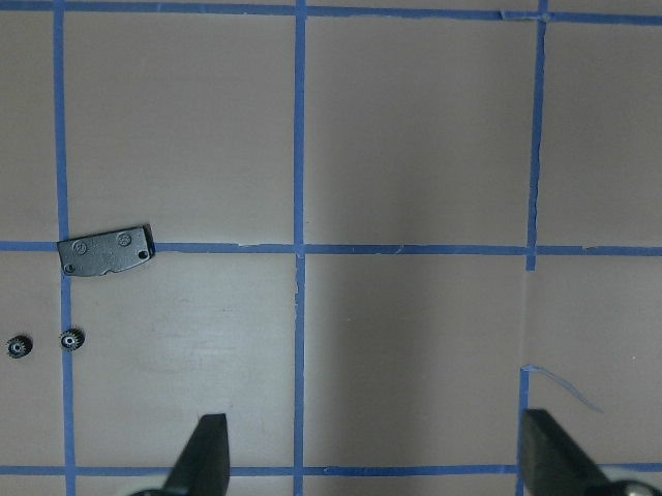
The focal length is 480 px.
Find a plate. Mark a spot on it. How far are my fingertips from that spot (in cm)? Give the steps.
Where the fingertips would meet: pixel (370, 421), depth ~ 16.0 cm
Plate: pixel (104, 252), depth ~ 48.1 cm
Ahead = object depth - fingertip depth = 48.1 - 16.0 = 32.1 cm
Right of the fingertips ~ -24.2 cm
Down from the fingertips ~ -5.5 cm
Straight-line distance = sqrt(ahead**2 + right**2 + down**2) = sqrt(32.1**2 + (-24.2)**2 + (-5.5)**2) = 40.6 cm
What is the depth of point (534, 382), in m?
0.513
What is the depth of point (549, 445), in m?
0.124
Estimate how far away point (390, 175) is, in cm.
49.3
